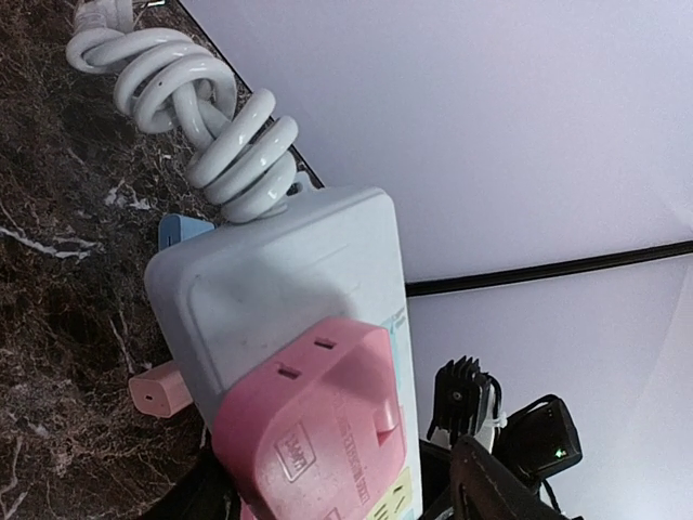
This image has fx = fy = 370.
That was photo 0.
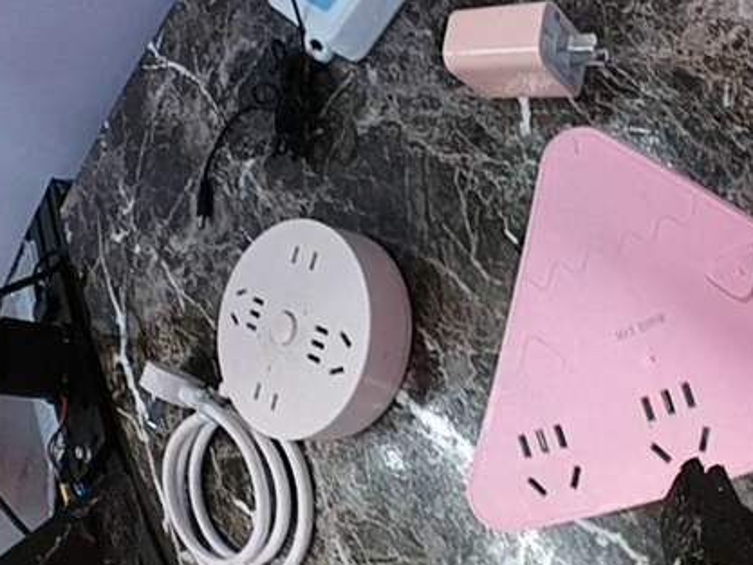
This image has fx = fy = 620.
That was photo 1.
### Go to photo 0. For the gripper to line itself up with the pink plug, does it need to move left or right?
left

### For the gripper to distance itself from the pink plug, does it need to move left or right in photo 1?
left

